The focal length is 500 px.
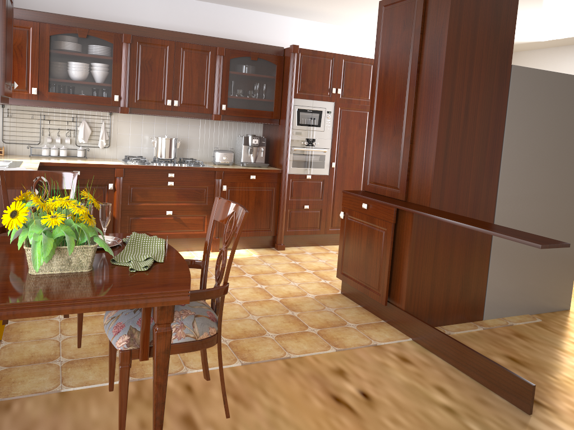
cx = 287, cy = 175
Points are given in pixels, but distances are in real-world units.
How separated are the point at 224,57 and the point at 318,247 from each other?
2155 mm

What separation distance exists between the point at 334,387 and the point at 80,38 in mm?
3436

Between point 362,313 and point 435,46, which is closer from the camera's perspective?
point 435,46

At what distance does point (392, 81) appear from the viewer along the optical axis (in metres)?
3.46

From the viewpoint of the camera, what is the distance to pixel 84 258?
4.86 feet

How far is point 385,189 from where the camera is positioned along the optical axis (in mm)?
3500

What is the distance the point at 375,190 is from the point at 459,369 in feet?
4.47

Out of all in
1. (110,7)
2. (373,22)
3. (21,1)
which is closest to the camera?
(21,1)

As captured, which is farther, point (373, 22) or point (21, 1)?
point (373, 22)

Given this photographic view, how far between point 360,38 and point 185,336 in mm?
4885

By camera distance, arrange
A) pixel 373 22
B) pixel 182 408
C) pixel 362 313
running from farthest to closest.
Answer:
pixel 373 22 → pixel 362 313 → pixel 182 408

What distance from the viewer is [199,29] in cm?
504

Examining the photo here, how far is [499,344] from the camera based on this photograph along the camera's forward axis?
306 cm

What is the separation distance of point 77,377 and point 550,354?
2648 mm

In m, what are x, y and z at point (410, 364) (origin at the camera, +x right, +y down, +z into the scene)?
(0.67, 1.04, 2.71)

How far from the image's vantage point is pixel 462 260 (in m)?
3.28

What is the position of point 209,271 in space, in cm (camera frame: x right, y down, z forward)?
(-64, 80, 411)

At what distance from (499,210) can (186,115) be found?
282 centimetres

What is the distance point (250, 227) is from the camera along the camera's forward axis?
16.1ft

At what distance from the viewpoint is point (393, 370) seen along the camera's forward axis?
2.63 m

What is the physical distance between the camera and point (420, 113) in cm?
322

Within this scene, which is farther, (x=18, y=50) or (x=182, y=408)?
(x=18, y=50)

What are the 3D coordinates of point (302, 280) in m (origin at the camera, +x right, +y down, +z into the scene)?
(0.13, 0.86, 4.04)
